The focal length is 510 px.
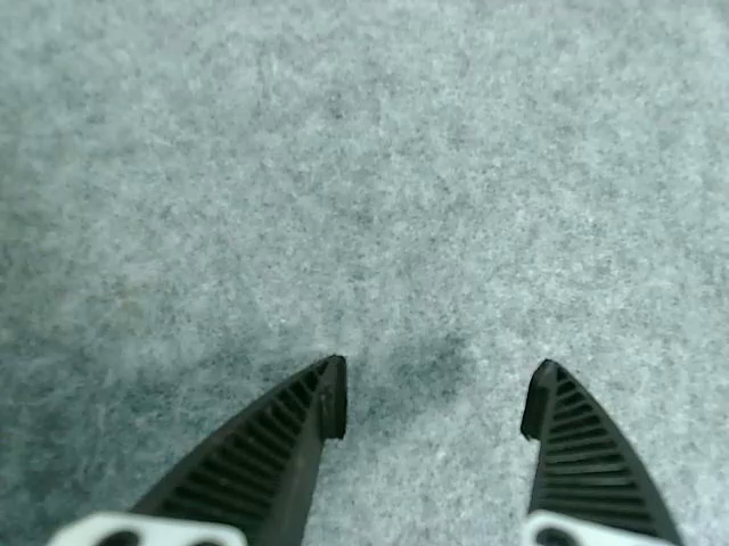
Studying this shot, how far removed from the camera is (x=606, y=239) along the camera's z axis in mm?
162

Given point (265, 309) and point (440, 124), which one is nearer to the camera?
point (265, 309)

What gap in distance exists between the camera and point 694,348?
0.522ft

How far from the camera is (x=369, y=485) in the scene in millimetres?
132

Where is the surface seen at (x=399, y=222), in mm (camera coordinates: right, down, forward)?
(6, -15, 151)

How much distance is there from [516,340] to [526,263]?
0.024m

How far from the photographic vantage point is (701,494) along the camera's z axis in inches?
5.79

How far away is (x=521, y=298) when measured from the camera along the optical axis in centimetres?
15.2

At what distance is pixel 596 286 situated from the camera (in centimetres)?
15.8

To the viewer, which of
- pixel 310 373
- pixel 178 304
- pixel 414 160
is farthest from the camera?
pixel 414 160

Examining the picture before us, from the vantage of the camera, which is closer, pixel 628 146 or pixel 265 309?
pixel 265 309

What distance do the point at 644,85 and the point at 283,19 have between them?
12.6 cm

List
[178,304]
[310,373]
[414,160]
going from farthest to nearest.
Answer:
[414,160] > [178,304] > [310,373]

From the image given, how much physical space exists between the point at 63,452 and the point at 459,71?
156mm

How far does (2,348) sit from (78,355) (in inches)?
0.69

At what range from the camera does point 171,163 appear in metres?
0.144

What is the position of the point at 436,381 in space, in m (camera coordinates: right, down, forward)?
(0.016, 0.030, 0.142)

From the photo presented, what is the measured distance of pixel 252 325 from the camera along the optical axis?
137mm

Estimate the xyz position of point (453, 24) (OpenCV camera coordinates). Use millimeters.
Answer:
(26, -84, 174)

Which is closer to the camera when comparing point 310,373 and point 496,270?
point 310,373

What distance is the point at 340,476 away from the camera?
131 millimetres

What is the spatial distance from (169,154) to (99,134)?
0.75 inches

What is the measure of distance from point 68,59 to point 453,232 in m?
0.121
